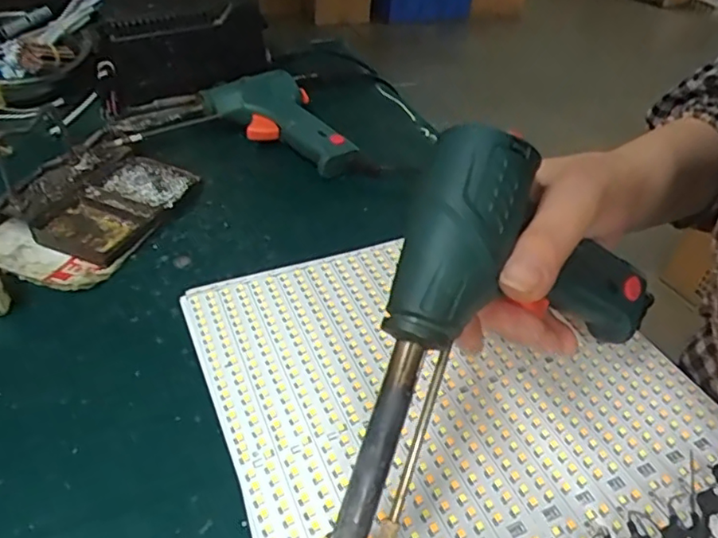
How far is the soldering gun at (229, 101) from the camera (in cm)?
52.7
